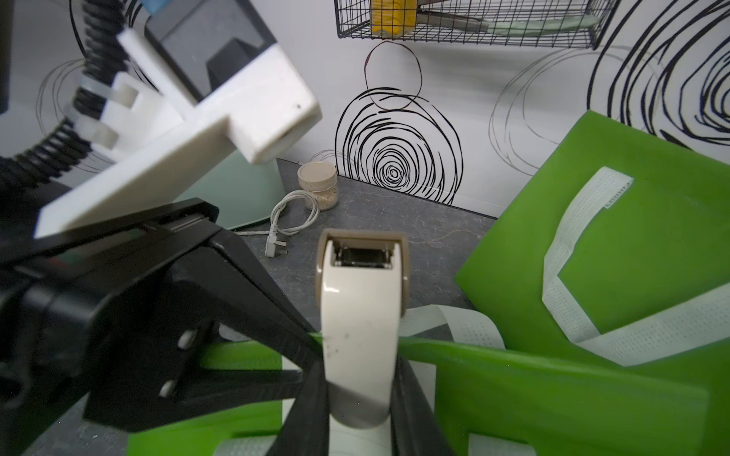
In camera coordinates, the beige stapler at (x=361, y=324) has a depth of 6.9 centimeters.
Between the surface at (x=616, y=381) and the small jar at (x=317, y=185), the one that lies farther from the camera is the small jar at (x=317, y=185).
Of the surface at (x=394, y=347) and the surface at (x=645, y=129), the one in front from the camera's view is the surface at (x=394, y=347).
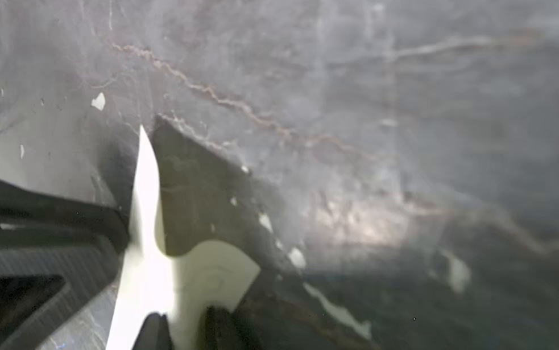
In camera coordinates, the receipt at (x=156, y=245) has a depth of 11.1 centimeters.
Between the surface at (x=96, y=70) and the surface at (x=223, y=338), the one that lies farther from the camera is the surface at (x=96, y=70).
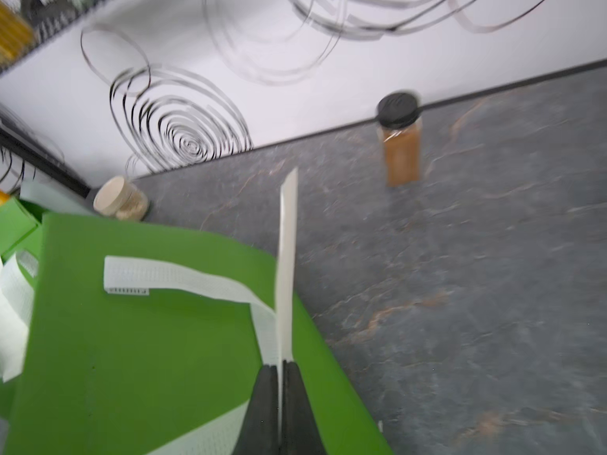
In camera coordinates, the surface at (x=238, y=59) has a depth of 41.6 centimeters.
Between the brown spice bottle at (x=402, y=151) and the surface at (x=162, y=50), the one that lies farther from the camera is the surface at (x=162, y=50).
